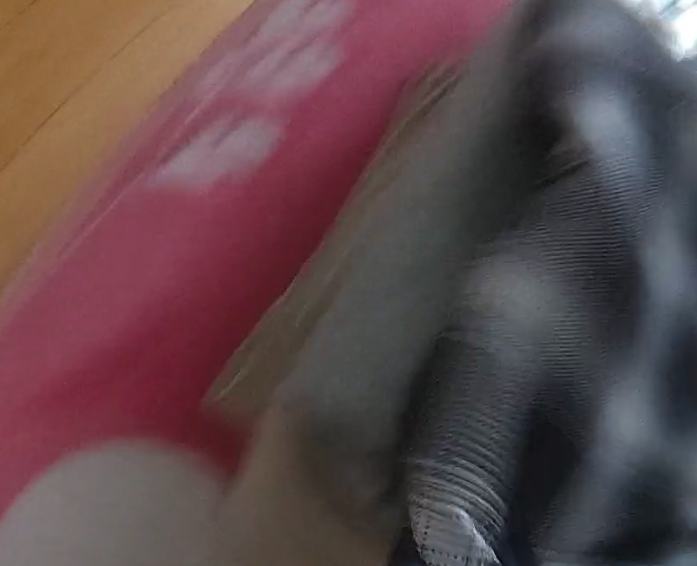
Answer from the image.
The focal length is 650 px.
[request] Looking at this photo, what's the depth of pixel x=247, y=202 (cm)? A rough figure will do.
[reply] 24
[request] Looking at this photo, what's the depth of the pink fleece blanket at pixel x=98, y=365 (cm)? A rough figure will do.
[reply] 21
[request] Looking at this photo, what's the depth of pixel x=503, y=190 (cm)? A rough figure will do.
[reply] 19
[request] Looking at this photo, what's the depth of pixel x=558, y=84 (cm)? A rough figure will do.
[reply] 19
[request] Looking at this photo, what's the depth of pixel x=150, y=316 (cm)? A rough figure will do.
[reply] 22
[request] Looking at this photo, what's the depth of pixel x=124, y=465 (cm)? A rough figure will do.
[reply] 19
